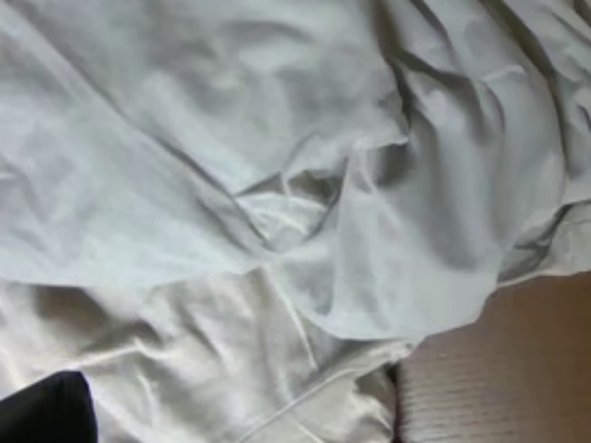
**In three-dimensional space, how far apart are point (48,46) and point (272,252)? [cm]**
13.6 centimetres.

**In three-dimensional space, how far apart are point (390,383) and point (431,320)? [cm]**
3.6 centimetres.

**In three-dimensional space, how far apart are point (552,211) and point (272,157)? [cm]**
12.4 centimetres.

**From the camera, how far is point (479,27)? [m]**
0.291 metres.

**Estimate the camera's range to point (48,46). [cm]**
33.6 centimetres.

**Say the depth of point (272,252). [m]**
0.316 metres.

